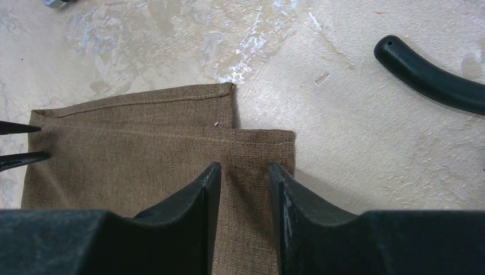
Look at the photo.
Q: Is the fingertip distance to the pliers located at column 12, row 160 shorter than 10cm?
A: No.
